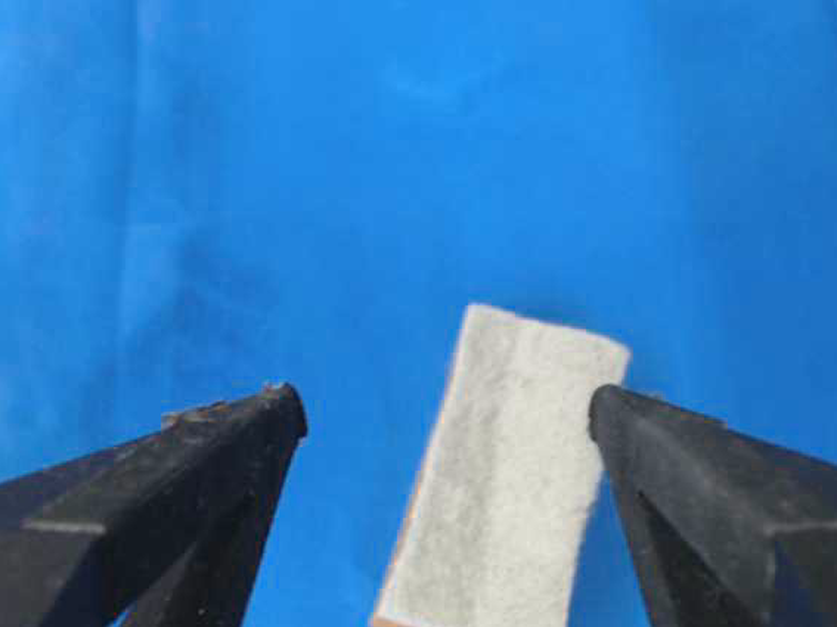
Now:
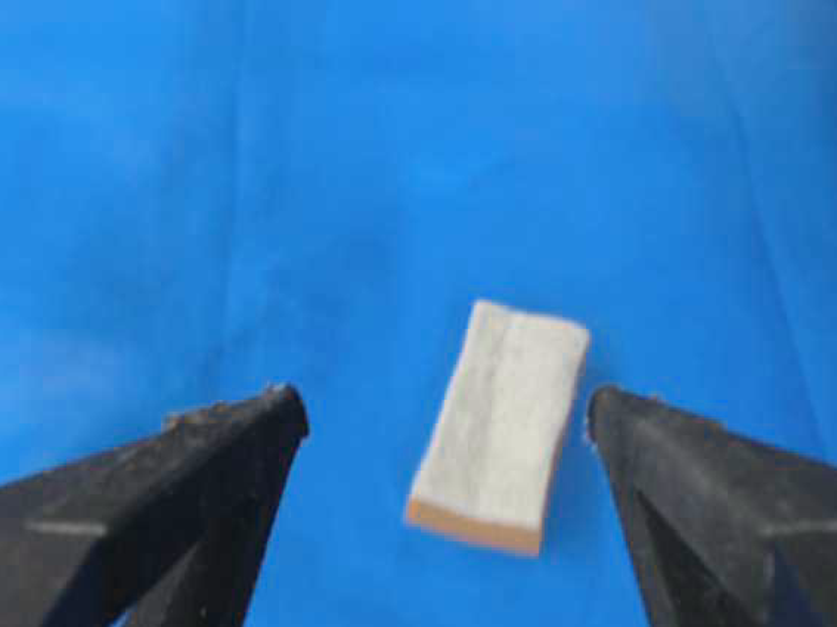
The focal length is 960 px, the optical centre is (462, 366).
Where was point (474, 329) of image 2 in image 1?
[467, 344]
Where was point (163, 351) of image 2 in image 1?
[34, 367]
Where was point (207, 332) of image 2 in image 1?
[95, 336]
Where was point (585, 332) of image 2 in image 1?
[623, 352]
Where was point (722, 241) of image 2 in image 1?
[810, 191]
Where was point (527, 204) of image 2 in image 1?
[540, 134]
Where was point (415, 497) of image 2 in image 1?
[384, 619]
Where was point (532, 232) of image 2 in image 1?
[547, 178]
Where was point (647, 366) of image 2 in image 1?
[705, 385]
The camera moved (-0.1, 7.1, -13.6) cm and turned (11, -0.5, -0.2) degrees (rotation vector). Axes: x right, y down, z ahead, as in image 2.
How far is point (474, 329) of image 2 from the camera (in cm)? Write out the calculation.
In image 1: (467, 344)
Lens distortion: small
With the camera's turn undone = (467, 344) rotated by (-11, 0.5, 0.2) degrees = (475, 530)
Shift in y = 530 - 329 = 201 px
Pixels from centre = 530 - 366 = 164 px
Depth = (focal length * move down - pixels from centre * move ahead) / shift = (960 * 7.1 - 164 * (-13.6)) / 201 = (6816 - (-2230.4)) / 201 = 9046.4 / 201 = 45.0 cm
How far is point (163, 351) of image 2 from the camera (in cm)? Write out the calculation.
In image 1: (34, 367)
Lens distortion: small
With the camera's turn undone = (34, 367) rotated by (-11, 0.5, 0.2) degrees = (36, 552)
Shift in y = 552 - 351 = 201 px
Pixels from centre = 552 - 366 = 186 px
Depth = (focal length * move down - pixels from centre * move ahead) / shift = (960 * 7.1 - 186 * (-13.6)) / 201 = (6816 - (-2529.6)) / 201 = 9345.6 / 201 = 46.5 cm
